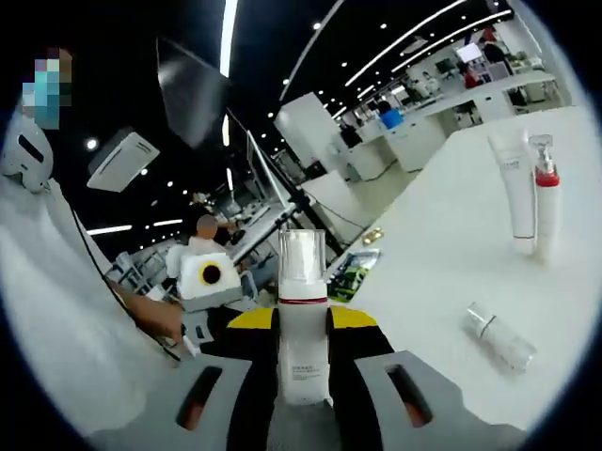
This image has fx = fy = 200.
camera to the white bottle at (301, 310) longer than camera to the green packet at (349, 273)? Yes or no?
no
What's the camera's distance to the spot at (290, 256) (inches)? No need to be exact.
4
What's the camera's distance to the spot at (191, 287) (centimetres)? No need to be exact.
19
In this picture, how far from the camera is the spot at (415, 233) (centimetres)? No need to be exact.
40
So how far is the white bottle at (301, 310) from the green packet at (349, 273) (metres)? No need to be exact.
0.36
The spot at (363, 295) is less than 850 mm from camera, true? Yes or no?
yes
